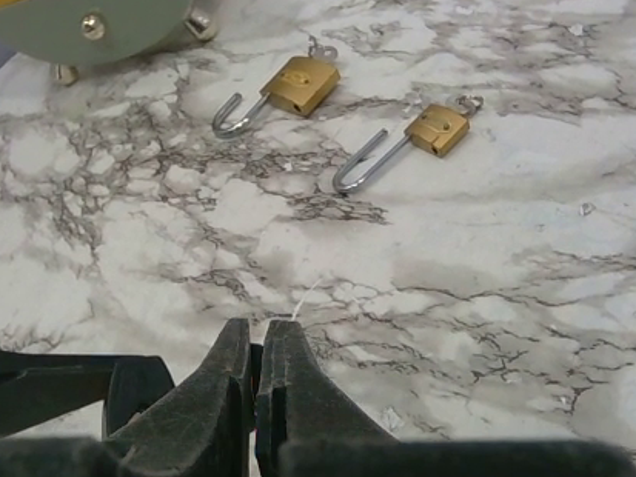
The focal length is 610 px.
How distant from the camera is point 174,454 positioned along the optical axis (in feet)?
0.231

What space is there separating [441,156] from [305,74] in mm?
127

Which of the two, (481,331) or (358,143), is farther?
(358,143)

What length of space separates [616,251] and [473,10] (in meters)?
0.236

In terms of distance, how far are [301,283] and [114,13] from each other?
32.1 cm

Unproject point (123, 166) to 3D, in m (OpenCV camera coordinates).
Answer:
(-0.152, -0.056, 0.471)

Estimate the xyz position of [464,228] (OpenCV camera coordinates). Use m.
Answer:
(0.078, -0.005, 0.328)

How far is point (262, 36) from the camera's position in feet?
1.723

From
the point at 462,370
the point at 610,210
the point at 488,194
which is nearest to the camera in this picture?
the point at 462,370

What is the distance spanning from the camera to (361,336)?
12.04 inches

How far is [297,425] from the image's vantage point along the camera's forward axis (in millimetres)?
82

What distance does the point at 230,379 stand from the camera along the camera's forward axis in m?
0.100

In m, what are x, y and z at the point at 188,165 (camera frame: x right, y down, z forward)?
(-0.095, -0.054, 0.444)

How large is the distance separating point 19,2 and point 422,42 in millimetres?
338

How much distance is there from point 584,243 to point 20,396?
0.256m

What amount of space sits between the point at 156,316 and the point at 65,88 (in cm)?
33.8

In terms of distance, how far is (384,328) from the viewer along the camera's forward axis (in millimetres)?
305

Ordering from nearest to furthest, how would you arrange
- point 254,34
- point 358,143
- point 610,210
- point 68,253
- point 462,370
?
point 462,370 < point 610,210 < point 358,143 < point 68,253 < point 254,34

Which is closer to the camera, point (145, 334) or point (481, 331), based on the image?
point (481, 331)

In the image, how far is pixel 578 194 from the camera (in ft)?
1.044

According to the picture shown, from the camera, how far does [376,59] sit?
17.73 inches

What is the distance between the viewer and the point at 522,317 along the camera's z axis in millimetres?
285

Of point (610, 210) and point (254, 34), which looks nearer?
point (610, 210)
